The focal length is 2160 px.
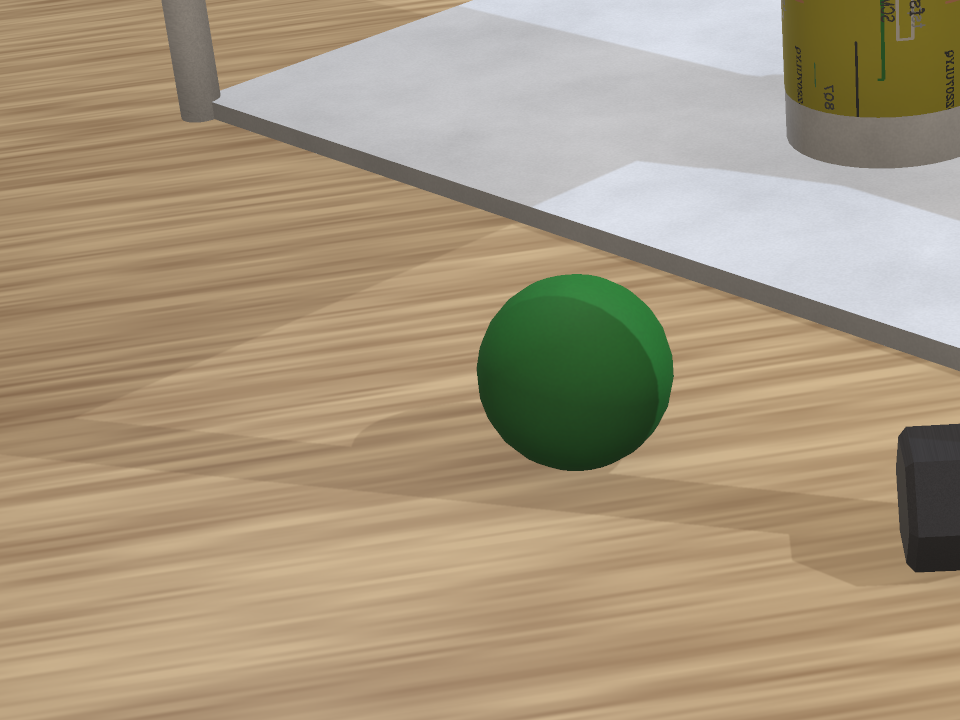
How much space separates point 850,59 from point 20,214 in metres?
0.25

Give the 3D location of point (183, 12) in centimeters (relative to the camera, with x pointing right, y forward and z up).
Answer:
(-9.5, 69.1, 11.1)

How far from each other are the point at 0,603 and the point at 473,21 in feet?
1.19

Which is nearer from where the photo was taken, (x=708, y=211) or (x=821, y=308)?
(x=821, y=308)

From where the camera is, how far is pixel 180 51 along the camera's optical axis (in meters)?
0.70

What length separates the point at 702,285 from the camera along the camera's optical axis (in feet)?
1.82

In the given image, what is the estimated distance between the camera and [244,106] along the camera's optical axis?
699mm

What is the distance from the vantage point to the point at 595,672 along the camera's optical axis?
40.5cm

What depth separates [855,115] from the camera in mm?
593

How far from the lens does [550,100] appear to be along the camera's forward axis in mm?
675

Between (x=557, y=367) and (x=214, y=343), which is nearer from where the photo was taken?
(x=557, y=367)

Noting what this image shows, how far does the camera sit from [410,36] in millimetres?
748

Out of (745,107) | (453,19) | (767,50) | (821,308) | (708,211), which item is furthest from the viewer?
(453,19)

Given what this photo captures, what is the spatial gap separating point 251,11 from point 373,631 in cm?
43.6

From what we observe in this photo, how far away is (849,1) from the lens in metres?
0.58

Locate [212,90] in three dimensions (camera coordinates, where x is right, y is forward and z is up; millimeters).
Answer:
(-87, 705, 88)

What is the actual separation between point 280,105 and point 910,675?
362 mm

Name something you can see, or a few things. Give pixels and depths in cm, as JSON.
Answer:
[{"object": "ball", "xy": [575, 372], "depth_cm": 44.9}]
